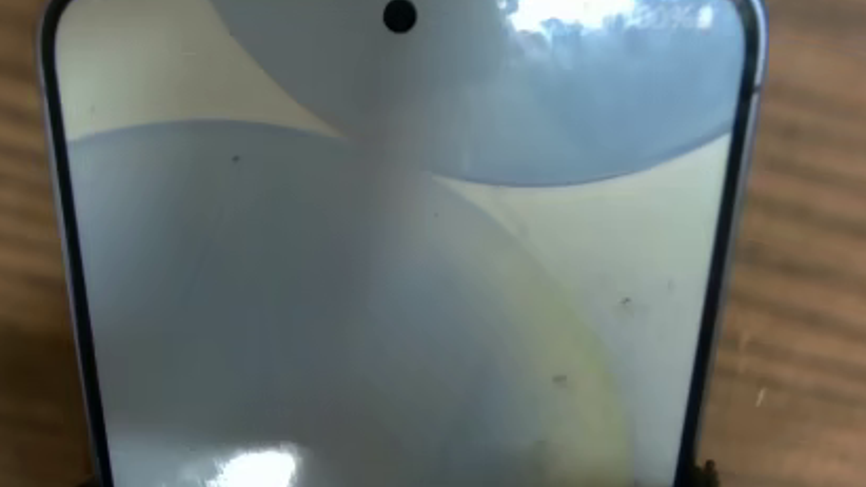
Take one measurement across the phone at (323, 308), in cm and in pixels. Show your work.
Real span ≈ 7.0 cm
Endpoints: (72, 308), (719, 308)
Apparent span = 719 − 72 = 647 px
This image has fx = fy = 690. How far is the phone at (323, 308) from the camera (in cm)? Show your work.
Depth = focal length × real span / apparent span = 690 × 7.0 / 647 = 7.5 cm
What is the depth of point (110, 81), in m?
0.07
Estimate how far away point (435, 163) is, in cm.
6.9
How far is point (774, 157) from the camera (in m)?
0.08
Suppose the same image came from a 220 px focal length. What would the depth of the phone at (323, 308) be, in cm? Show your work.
Depth = focal length × real span / apparent span = 220 × 7.0 / 647 = 2.4 cm
